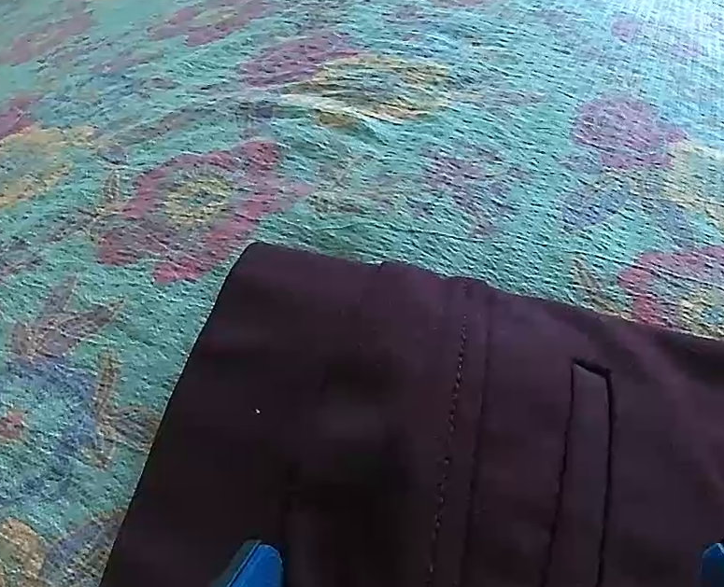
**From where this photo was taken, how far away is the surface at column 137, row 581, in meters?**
0.112 m

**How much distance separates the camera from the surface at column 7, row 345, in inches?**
6.7 in

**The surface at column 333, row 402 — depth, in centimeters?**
13.4 cm

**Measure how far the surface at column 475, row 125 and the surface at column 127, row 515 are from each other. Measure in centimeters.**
19.5 cm

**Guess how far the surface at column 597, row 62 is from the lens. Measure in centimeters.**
28.3 cm

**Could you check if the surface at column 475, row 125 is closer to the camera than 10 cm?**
No

